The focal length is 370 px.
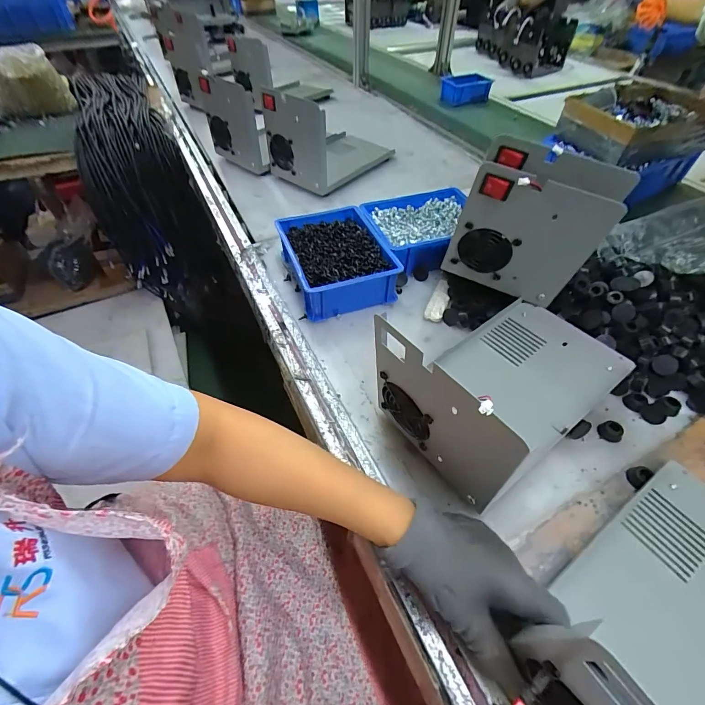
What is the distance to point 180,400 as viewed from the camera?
0.297m

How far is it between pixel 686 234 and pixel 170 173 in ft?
3.619

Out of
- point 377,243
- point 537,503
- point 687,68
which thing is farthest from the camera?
point 687,68

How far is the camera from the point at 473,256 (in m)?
0.487

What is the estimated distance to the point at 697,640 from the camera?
0.946 feet

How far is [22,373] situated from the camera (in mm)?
194

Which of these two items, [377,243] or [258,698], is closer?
[258,698]

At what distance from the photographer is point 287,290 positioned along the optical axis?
1.921ft

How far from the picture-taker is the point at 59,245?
1.171 m

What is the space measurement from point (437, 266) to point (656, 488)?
1.279 ft

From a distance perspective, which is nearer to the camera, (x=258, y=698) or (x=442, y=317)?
(x=258, y=698)

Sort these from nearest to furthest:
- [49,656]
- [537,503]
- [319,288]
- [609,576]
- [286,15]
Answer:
[49,656] → [609,576] → [537,503] → [319,288] → [286,15]

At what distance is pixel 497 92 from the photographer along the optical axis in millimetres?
1476

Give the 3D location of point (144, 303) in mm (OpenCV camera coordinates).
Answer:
(-704, -166, 1238)

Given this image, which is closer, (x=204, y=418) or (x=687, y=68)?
(x=204, y=418)

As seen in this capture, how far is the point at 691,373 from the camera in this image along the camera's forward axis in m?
0.437

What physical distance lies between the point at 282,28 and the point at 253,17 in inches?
8.79

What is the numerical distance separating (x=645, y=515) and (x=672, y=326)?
9.89 inches

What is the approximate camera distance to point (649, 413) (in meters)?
0.429

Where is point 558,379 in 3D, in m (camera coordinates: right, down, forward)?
(0.241, 0.031, 0.429)

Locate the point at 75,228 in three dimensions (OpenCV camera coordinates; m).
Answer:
(-1.014, -0.455, 1.337)

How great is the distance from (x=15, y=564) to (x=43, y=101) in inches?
51.20

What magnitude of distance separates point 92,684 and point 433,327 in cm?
47.7
